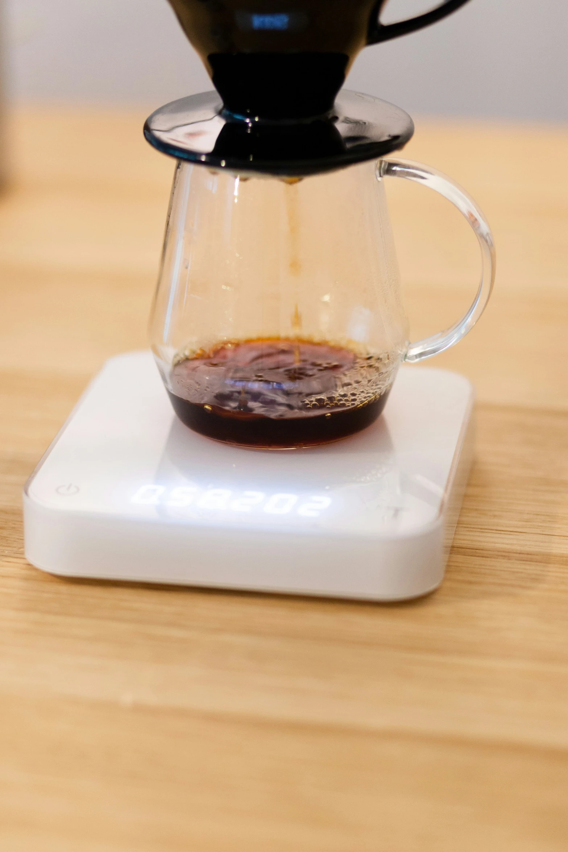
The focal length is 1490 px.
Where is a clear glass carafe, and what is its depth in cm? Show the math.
Pixel: (289, 302)
Edge pixels: (169, 394), (447, 179)
Size in the image = sqrt((447 - 169)**2 + (394 - 179)**2) = 351 px
Physical size ~ 13.8 cm
Depth = focal length * physical size / size in the image = 1490 * 13.8 / 351 = 58.6 cm
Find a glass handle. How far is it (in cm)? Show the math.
Pixel: (482, 239)
Edge pixels: (438, 171), (458, 341)
Size in the image = sqrt((458 - 438)**2 + (341 - 171)**2) = 171 px
Physical size ~ 6.5 cm
Depth = focal length * physical size / size in the image = 1490 * 6.5 / 171 = 56.6 cm
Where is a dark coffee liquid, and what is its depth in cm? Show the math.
Pixel: (279, 393)
Edge pixels: (170, 394), (388, 389)
Size in the image = sqrt((388 - 170)**2 + (394 - 389)**2) = 218 px
Physical size ~ 8.6 cm
Depth = focal length * physical size / size in the image = 1490 * 8.6 / 218 = 58.8 cm
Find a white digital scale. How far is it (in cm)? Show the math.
Pixel: (252, 495)
Edge pixels: (24, 495), (460, 495)
Size in the image = 460 - 24 = 436 px
Physical size ~ 16.3 cm
Depth = focal length * physical size / size in the image = 1490 * 16.3 / 436 = 55.7 cm
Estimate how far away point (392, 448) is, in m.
0.594
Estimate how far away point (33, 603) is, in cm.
54.9
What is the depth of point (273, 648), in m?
0.526
